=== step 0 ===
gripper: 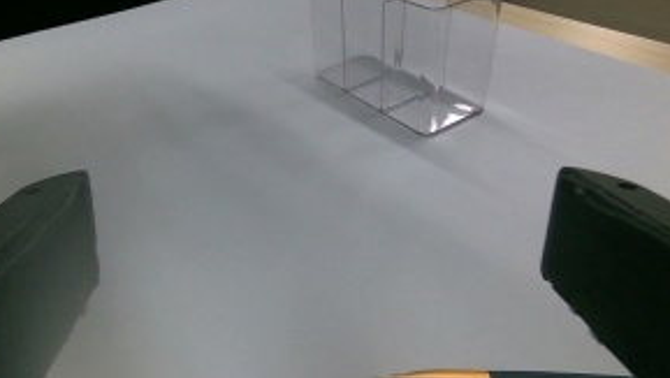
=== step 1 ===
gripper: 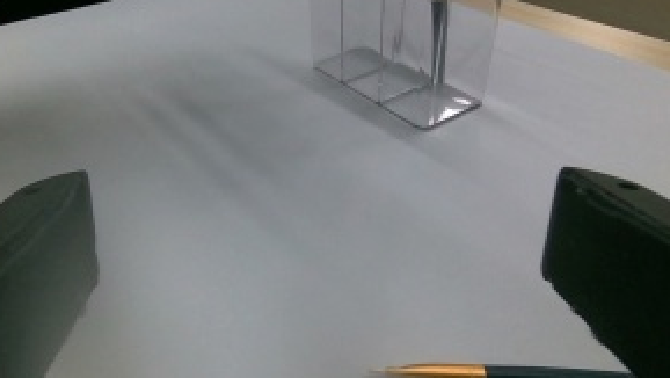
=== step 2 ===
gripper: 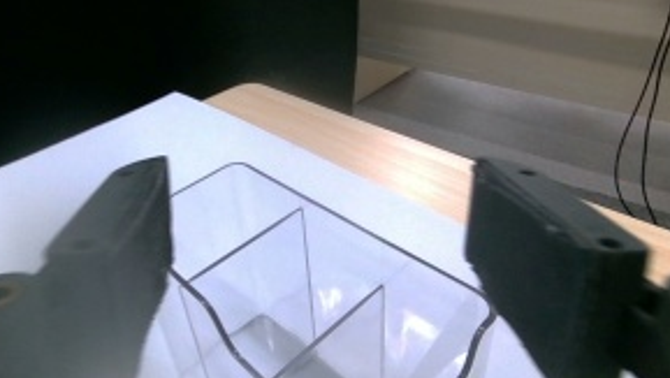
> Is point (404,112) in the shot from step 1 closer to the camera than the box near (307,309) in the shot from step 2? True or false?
False
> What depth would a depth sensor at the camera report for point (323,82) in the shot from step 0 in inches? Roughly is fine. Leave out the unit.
16
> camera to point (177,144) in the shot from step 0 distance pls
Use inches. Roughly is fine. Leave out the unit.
13
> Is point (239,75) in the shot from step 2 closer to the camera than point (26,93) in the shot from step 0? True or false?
False
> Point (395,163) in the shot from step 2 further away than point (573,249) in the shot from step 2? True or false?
True
